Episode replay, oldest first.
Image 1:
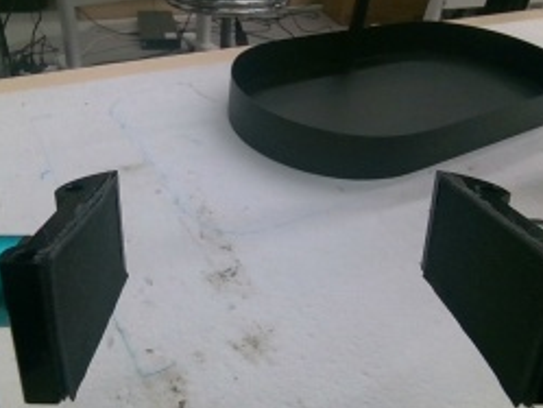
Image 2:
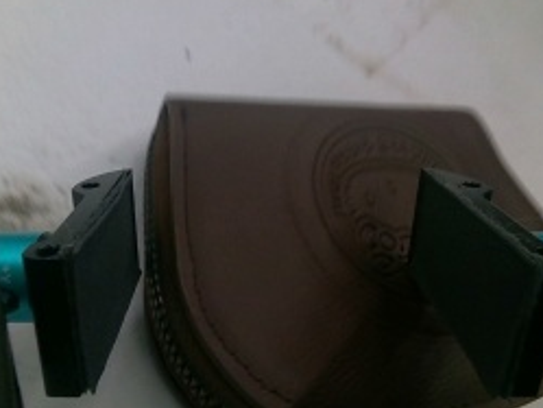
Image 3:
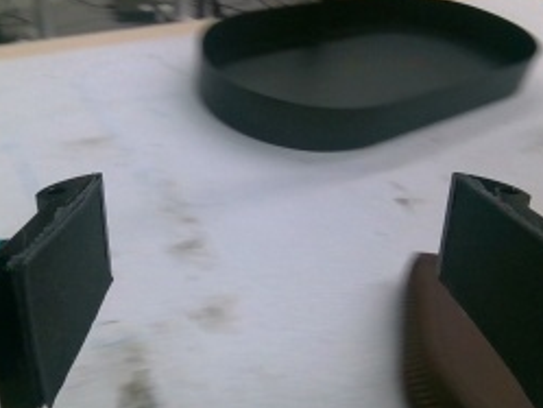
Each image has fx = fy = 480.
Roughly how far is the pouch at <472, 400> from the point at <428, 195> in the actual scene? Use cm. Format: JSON {"value_cm": 12.7}
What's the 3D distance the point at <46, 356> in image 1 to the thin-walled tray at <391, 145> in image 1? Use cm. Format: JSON {"value_cm": 23.9}
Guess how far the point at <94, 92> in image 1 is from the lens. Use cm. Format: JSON {"value_cm": 34.6}
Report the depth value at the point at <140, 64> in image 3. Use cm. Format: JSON {"value_cm": 35.1}
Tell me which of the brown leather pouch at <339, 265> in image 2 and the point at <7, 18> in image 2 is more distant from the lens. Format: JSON {"value": "point at <7, 18> in image 2"}
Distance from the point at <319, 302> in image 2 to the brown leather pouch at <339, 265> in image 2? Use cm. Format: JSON {"value_cm": 1.0}
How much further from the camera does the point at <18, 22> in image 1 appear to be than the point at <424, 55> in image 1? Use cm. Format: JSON {"value_cm": 163.1}
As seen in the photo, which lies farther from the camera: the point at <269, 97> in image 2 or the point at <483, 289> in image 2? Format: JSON {"value": "point at <269, 97> in image 2"}
